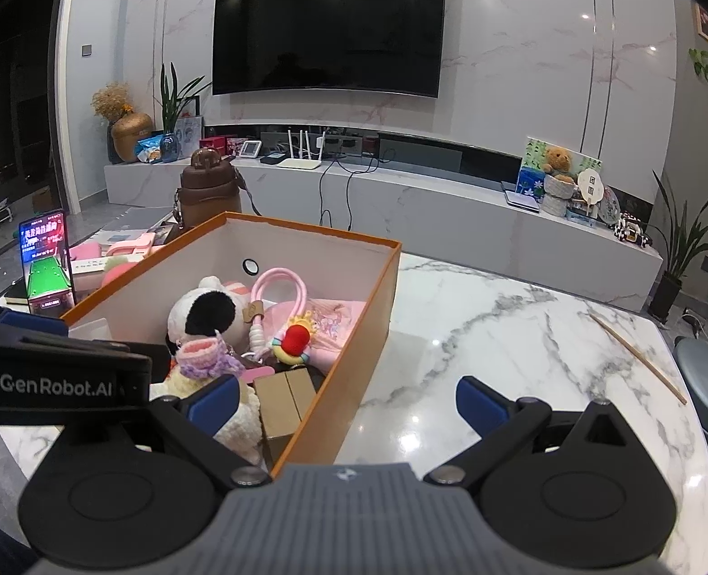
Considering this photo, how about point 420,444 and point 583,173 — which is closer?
point 420,444

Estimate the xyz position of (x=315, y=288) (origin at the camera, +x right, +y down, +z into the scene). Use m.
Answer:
(-0.045, 0.001, 0.391)

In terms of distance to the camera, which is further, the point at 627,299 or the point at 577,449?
the point at 627,299

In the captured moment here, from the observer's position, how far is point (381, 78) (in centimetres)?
128.2

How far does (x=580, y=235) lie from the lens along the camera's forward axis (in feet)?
3.853

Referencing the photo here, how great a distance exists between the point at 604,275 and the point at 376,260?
1386mm

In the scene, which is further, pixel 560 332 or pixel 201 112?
pixel 201 112

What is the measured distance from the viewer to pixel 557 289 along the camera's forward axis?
1322 mm

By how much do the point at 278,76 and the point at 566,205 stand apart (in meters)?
1.471

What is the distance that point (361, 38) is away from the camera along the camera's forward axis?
47.37 inches

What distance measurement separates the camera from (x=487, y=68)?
118.8 cm

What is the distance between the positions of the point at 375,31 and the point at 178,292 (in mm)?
1429

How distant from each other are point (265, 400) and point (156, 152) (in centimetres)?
214.0

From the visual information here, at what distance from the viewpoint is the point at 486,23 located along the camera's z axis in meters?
1.073

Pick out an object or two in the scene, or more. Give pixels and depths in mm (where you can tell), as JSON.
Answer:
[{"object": "wooden chopstick", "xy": [639, 355]}, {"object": "marble table", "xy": [513, 337], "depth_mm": 398}, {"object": "plush", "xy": [206, 314], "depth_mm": 275}]

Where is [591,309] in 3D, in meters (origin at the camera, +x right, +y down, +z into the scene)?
(0.395, 0.034, 0.463)

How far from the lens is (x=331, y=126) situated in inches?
61.92

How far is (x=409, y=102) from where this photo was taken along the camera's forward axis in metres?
1.391
